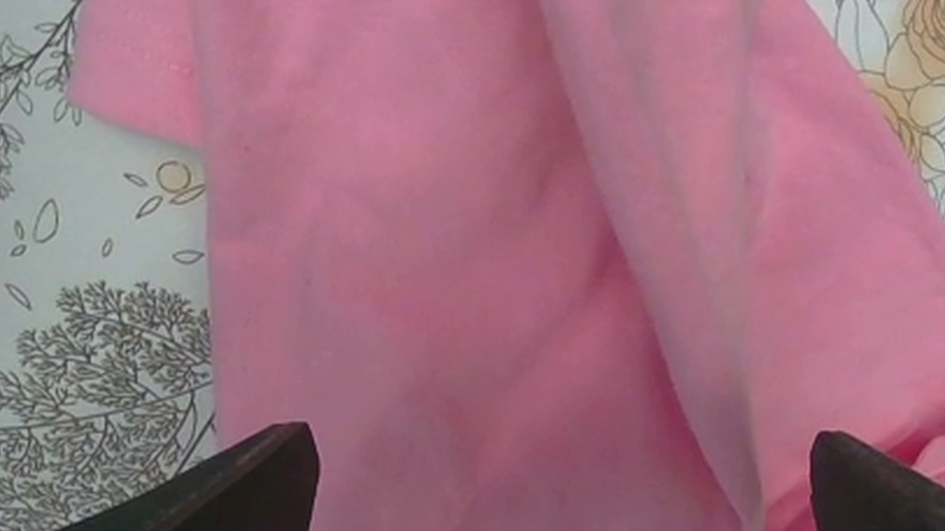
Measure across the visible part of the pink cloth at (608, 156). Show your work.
True span ≈ 15.9 cm
Edges: (215, 323), (841, 58)
Span in the image = √((841 - 215)² + (323 - 58)²) = 680 px
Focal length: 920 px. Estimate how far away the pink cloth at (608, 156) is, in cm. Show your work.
Depth = focal length × true span / span in the image = 920 × 15.9 / 680 = 21.5 cm
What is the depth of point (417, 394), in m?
0.213
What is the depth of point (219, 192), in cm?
19.6
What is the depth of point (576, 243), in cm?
20.4
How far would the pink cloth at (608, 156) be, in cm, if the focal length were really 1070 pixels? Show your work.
Depth = focal length × true span / span in the image = 1070 × 15.9 / 680 = 25.0 cm
